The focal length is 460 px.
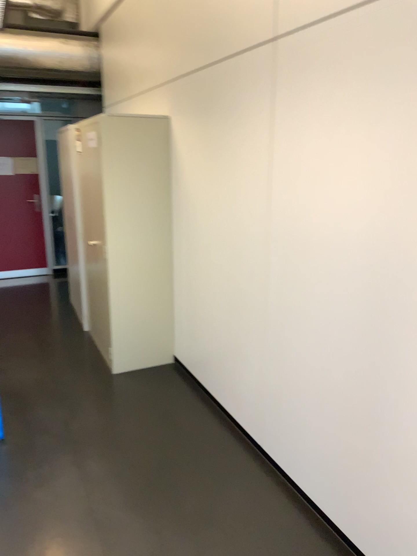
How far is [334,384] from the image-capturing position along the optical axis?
1.89 meters

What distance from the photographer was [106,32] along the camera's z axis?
4.51 metres

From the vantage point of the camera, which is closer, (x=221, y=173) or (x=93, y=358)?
(x=221, y=173)

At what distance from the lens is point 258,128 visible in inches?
86.2

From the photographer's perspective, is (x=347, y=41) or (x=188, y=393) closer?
(x=347, y=41)

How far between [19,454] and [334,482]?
5.54ft

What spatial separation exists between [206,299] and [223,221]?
0.58 m

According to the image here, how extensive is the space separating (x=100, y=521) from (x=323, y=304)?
1405 millimetres

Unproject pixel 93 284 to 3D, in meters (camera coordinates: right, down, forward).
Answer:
(-0.90, 0.10, 3.67)

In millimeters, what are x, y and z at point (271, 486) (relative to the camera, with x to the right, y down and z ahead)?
(321, 1077, 2326)

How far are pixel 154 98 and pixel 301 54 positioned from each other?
5.75ft

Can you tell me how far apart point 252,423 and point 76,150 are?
2467mm

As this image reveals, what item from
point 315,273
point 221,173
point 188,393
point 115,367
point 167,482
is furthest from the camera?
point 115,367

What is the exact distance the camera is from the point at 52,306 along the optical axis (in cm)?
494

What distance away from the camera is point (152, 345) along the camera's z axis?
12.2 feet

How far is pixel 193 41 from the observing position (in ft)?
8.94

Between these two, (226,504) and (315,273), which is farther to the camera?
(226,504)

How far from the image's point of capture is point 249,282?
2434mm

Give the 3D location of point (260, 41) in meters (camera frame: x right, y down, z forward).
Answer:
(0.24, -1.05, 2.11)

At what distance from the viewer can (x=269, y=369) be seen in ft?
7.71

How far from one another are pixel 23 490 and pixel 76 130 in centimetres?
255

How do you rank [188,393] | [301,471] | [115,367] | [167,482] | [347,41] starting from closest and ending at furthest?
1. [347,41]
2. [301,471]
3. [167,482]
4. [188,393]
5. [115,367]

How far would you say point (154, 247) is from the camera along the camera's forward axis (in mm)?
3529
